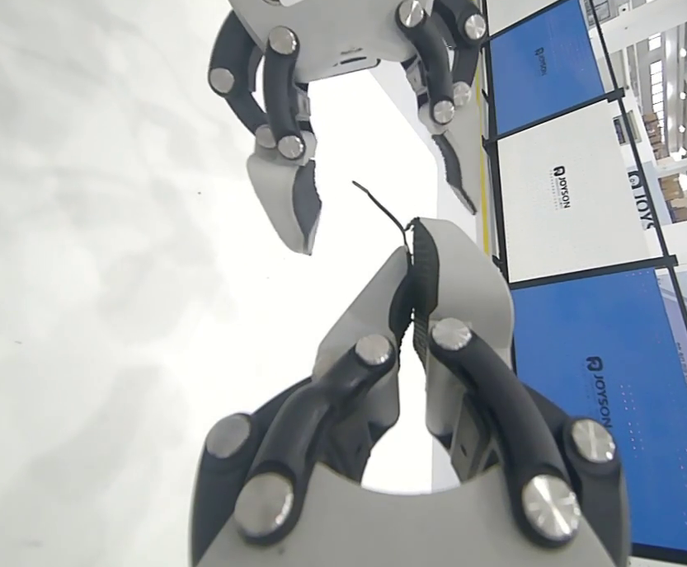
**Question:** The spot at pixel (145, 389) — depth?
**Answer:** 27.1 cm.

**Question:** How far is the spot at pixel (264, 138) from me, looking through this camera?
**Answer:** 16.9 cm.

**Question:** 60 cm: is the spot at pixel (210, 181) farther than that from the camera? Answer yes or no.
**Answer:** No.

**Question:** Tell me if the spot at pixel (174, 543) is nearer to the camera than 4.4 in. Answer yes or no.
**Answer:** No.

